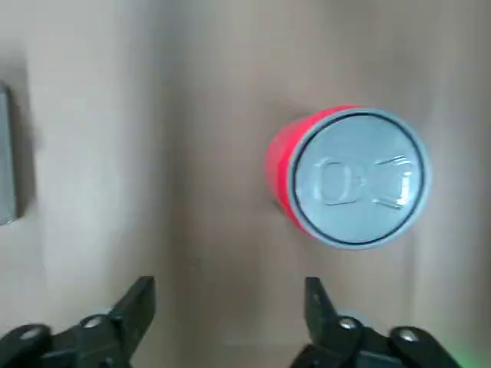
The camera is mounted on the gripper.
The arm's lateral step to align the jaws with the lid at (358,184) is 134 millimeters to the right.
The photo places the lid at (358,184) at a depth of 344 millimeters.
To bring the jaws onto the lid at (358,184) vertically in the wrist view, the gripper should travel 31 millimeters up.
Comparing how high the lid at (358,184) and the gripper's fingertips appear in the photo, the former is higher.
